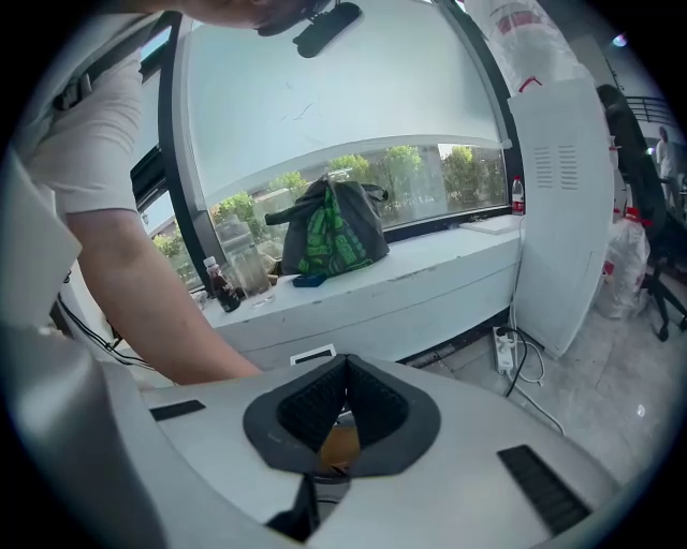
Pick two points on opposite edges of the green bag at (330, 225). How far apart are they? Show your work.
Real size: about 30.1 cm
Opposite edges: (283, 243), (377, 209)
Apparent size = sqrt((377 - 283)^2 + (243 - 209)^2) = 100 px
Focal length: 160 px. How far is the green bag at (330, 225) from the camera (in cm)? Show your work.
Depth = focal length * real size / apparent size = 160 * 30.1 / 100 = 48.2 cm
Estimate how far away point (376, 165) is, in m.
0.64
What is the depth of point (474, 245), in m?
0.43
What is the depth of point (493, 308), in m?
0.48
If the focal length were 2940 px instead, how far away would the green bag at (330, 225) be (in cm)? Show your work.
Depth = focal length * real size / apparent size = 2940 * 30.1 / 100 = 884.9 cm
